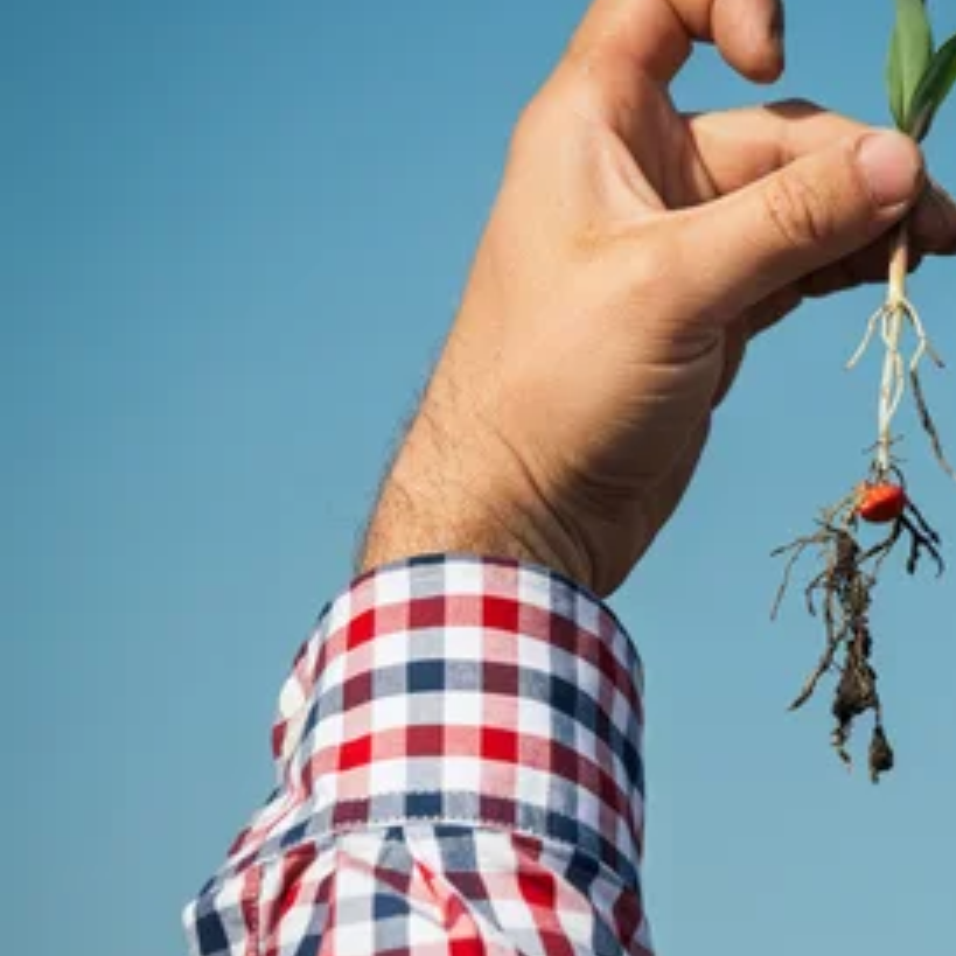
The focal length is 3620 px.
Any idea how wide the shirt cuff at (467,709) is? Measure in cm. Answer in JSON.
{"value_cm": 9.6}
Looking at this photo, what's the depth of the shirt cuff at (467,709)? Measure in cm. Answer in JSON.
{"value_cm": 96.3}
